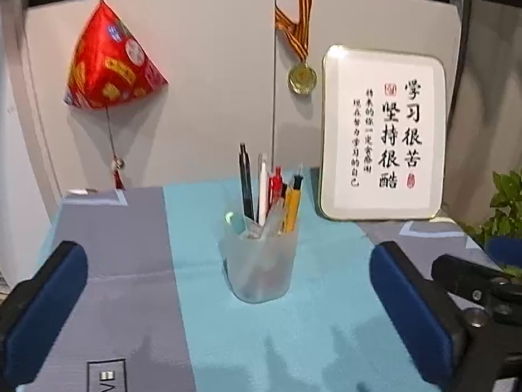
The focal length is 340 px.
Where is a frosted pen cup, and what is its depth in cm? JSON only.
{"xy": [257, 264], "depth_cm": 31.1}
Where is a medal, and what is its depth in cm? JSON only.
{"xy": [303, 78], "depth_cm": 71.7}
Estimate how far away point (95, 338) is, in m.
0.284
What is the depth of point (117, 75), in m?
0.530
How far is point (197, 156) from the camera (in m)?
0.768
